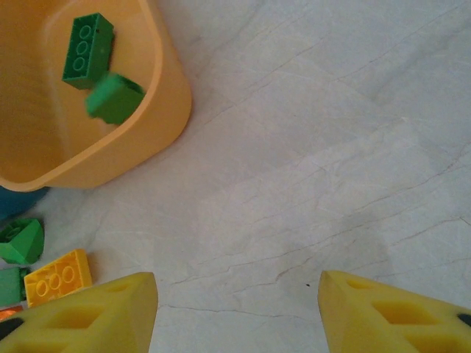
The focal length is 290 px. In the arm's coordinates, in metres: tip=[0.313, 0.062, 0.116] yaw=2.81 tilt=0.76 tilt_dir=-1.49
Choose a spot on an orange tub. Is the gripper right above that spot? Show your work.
Orange tub: at (53, 146)
Going straight down, the gripper lands at: (294, 263)
Error right in the picture ≈ -0.213 m
Error up in the picture ≈ 0.103 m
Picture right, in the arm's axes = (cos(yaw), sin(yaw)) = (cos(2.81), sin(2.81)) = (-0.946, 0.326)
Picture up, in the arm's axes = (-sin(yaw), cos(yaw)) = (-0.326, -0.946)
Move = error right × picture right + error up × picture up = -0.213 × (-0.946, 0.326) + 0.103 × (-0.326, -0.946) = (0.168, -0.167) m
New position = tip + move = (0.313, 0.062) + (0.168, -0.167) = (0.481, -0.105) m
Length of the move = √(0.168² + (-0.167)²) = 0.237 m
Lined up (within 0.02 m)? 0.237 ≥ 0.02, so no
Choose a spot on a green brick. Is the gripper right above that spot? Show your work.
Green brick: at (87, 60)
Going straight down, the gripper lands at: (294, 263)
Error right in the picture ≈ -0.168 m
Error up in the picture ≈ 0.175 m
Picture right, in the arm's axes = (cos(yaw), sin(yaw)) = (cos(2.81), sin(2.81)) = (-0.946, 0.326)
Picture up, in the arm's axes = (-sin(yaw), cos(yaw)) = (-0.326, -0.946)
Move = error right × picture right + error up × picture up = -0.168 × (-0.946, 0.326) + 0.175 × (-0.326, -0.946) = (0.102, -0.220) m
New position = tip + move = (0.313, 0.062) + (0.102, -0.220) = (0.415, -0.158) m
Length of the move = √(0.102² + (-0.220)²) = 0.242 m
Lined up (within 0.02 m)? 0.242 ≥ 0.02, so no
